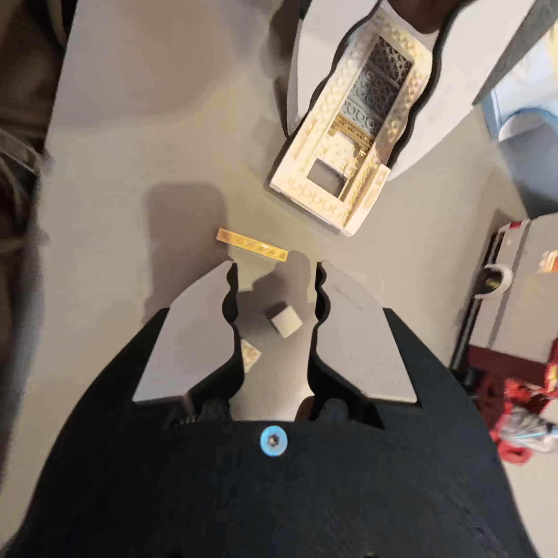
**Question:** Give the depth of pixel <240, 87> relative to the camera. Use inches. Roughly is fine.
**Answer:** Roughly 6in.

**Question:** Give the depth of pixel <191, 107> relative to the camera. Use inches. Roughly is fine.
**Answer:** Roughly 6in.

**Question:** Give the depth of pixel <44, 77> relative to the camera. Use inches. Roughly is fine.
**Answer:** Roughly 5in.

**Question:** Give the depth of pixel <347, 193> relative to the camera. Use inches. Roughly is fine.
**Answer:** Roughly 7in.

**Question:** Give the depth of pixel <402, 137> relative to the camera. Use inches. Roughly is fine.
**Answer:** Roughly 6in.

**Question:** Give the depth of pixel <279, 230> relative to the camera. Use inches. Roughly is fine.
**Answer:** Roughly 7in.

